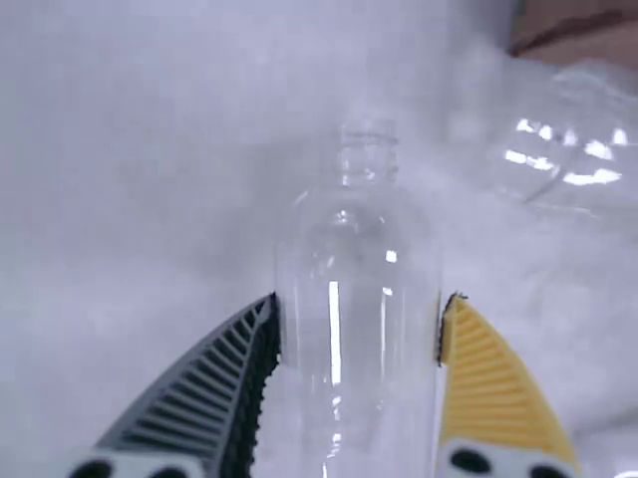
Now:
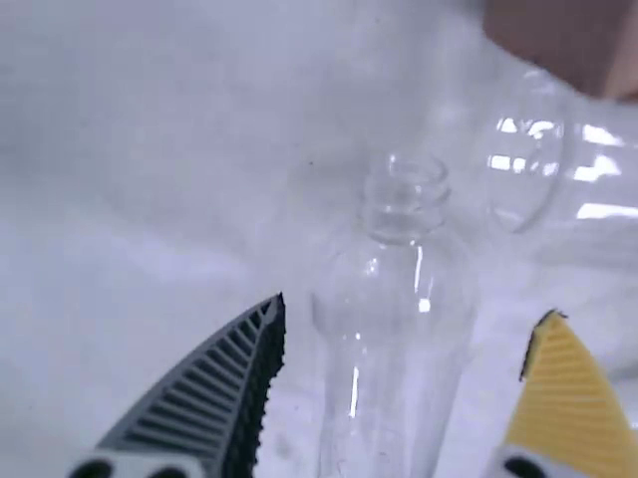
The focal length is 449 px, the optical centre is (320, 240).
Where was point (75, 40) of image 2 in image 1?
out of view
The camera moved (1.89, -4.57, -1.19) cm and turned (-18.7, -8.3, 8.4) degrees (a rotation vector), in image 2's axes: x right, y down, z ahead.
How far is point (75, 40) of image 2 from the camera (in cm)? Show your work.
In image 1: out of view, so can't triangulate
Depth by eye ~ 10.4 cm
